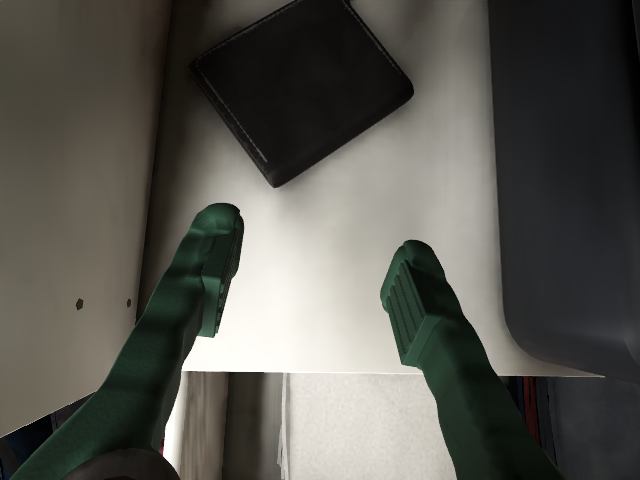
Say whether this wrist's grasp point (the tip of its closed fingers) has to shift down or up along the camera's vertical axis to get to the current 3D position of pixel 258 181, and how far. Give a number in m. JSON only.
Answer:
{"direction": "up", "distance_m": 0.043}

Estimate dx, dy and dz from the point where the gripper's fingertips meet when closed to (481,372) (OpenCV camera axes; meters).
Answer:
(0.041, 0.026, -0.046)

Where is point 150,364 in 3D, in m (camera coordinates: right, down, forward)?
(-0.033, 0.024, 0.069)

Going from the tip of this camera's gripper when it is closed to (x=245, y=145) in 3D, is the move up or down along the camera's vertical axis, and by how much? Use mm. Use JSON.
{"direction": "up", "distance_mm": 62}

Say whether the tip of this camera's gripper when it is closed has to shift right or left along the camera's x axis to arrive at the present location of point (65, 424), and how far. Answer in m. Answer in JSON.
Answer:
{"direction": "left", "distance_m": 0.038}

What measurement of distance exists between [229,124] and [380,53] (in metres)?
0.105

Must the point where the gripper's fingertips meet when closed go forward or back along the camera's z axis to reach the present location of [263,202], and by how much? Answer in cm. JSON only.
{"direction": "forward", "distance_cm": 8.8}

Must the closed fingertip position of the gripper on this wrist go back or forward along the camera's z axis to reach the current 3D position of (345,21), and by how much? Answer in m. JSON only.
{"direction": "forward", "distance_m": 0.094}

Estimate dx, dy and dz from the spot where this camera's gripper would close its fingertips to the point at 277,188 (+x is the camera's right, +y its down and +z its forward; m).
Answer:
(-0.025, -0.039, 0.090)

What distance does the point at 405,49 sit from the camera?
0.250m

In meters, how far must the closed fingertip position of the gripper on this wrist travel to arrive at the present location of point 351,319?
0.093

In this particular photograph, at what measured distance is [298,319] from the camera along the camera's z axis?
0.701 ft

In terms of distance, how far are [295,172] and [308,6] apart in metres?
0.109

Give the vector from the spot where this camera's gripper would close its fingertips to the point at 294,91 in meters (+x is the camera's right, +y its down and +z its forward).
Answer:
(-0.014, -0.097, 0.082)

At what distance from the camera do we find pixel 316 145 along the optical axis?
21.4 centimetres

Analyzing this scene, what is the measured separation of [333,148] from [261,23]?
0.294 ft

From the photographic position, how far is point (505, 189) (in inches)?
8.87

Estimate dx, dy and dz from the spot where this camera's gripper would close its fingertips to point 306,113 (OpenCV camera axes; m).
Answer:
(-0.007, -0.083, 0.081)

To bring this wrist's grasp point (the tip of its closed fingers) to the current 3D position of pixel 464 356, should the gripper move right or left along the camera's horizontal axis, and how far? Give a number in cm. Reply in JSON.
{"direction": "right", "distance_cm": 3.9}

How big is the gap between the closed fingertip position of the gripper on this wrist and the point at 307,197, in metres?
0.097
